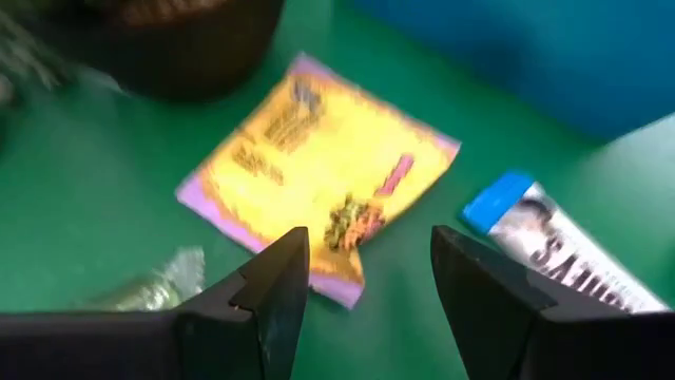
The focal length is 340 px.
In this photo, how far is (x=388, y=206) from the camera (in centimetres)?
12.6

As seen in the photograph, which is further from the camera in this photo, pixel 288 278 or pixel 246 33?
pixel 246 33

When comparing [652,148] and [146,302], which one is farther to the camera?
[652,148]

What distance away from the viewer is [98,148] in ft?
0.441

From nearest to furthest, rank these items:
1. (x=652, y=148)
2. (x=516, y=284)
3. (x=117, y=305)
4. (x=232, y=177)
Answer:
(x=516, y=284), (x=117, y=305), (x=232, y=177), (x=652, y=148)

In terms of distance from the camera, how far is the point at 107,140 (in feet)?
0.446

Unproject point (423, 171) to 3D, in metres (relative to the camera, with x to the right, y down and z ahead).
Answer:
(0.035, -0.007, 0.133)

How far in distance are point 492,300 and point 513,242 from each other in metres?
0.066

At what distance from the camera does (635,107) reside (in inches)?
5.32

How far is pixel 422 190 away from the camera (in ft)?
0.424

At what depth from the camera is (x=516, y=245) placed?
0.127 meters

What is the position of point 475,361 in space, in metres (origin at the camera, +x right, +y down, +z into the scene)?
(0.033, 0.040, 0.080)

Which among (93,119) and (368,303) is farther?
(93,119)

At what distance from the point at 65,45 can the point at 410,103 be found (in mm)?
132

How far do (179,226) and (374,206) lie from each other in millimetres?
72

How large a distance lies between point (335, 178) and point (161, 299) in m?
0.073

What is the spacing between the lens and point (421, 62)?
0.558ft

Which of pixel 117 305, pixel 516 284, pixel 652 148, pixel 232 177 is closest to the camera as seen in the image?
pixel 516 284

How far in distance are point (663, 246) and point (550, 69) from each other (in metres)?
0.087

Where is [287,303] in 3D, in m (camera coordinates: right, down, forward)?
(-0.011, 0.026, 0.078)

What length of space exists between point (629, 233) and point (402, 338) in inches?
4.23

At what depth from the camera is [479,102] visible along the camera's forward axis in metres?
0.162

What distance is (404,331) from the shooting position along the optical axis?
116 millimetres
